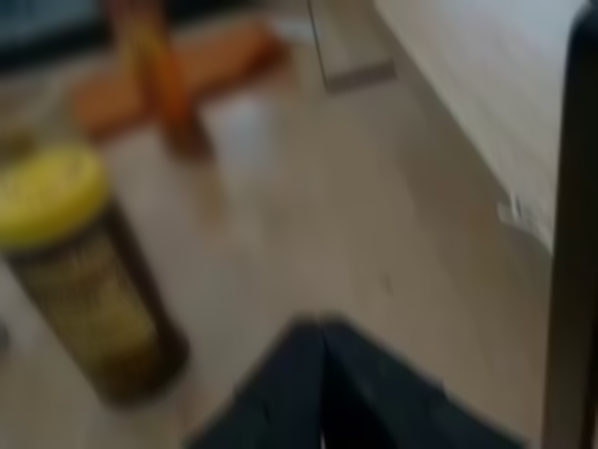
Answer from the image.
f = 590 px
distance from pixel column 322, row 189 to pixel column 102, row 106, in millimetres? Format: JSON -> {"estimate_mm": 261}
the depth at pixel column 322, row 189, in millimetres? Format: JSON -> {"estimate_mm": 361}
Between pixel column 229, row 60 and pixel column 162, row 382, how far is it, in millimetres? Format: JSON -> {"estimate_mm": 345}
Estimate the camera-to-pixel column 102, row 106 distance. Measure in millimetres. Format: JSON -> {"estimate_mm": 518}
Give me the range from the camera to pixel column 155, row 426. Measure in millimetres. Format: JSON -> {"estimate_mm": 248}
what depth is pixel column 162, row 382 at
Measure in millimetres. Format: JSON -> {"estimate_mm": 258}
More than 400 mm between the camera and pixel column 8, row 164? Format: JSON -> {"estimate": false}
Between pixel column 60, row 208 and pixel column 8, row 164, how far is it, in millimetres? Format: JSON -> {"estimate_mm": 79}
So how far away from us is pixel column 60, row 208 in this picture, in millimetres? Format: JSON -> {"estimate_mm": 201}
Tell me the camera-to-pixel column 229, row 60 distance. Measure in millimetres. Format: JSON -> {"estimate_mm": 527}
